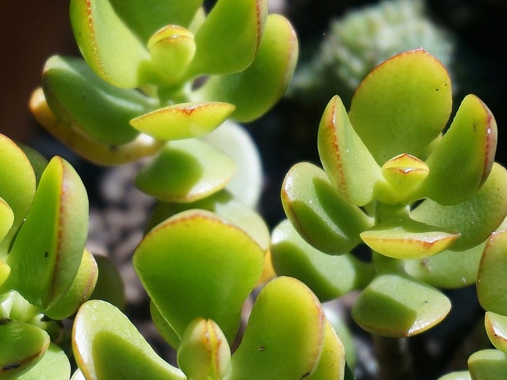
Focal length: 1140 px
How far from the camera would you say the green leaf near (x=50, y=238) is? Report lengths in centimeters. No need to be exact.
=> 25 cm
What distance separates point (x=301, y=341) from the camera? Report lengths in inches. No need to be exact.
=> 10 in
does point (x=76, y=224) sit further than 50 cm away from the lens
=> No
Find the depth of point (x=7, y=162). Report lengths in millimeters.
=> 261 mm
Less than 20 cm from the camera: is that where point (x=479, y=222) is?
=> No
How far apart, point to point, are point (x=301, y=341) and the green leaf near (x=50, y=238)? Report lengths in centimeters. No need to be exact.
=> 6 cm
